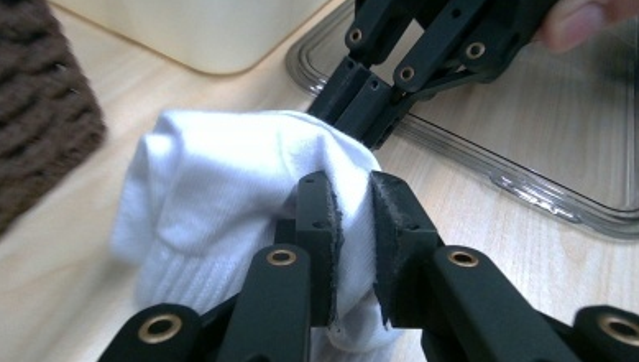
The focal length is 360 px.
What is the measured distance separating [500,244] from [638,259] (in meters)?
0.062

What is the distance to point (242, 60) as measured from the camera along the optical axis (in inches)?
7.36

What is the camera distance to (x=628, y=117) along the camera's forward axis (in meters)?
0.209

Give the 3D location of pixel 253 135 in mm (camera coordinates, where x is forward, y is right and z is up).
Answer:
(85, -16, 11)

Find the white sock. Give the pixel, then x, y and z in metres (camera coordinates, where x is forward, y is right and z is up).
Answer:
(219, 198), at (0.083, -0.023, -0.004)

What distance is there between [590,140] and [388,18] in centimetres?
13.9

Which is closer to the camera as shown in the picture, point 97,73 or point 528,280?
point 528,280

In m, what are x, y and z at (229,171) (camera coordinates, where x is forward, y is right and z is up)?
(0.081, -0.021, 0.002)

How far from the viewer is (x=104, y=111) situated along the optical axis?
0.166 metres

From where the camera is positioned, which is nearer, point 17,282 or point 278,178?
point 278,178

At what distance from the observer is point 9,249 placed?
124 mm

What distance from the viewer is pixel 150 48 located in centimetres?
19.6

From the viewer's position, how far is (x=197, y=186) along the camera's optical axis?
0.083 metres

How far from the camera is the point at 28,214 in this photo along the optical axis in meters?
0.132

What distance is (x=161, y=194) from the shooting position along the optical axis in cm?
8.8

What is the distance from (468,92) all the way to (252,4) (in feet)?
0.421

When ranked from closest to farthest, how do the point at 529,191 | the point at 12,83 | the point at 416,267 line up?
the point at 416,267, the point at 12,83, the point at 529,191

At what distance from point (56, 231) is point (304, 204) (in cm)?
10.8
